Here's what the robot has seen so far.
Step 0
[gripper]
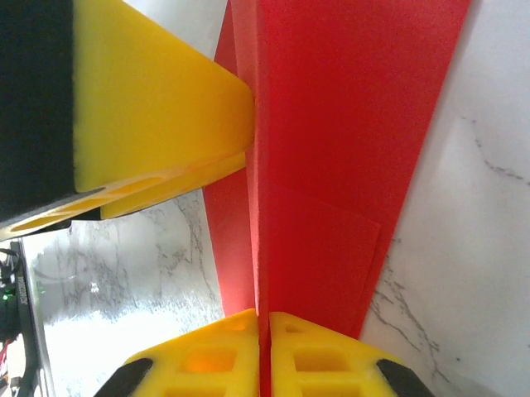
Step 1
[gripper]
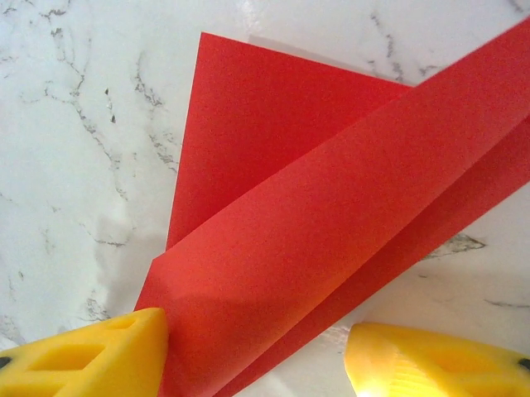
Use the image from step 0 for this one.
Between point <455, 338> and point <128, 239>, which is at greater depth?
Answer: It would be point <128, 239>.
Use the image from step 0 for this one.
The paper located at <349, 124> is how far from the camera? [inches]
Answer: Its depth is about 3 in.
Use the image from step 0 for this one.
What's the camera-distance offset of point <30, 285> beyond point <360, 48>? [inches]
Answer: It's 11 in deeper.
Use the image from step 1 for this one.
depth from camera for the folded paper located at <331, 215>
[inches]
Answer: Looks like 3 in.
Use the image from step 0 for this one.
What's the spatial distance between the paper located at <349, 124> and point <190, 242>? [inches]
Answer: About 3 in, straight-line.
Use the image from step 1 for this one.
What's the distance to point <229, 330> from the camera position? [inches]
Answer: Around 3 in.
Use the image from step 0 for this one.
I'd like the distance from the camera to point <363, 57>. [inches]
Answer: Looks like 3 in.
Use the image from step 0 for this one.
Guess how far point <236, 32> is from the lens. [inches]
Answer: Its depth is about 5 in.
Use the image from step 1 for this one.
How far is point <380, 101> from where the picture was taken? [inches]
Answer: That's 3 in.
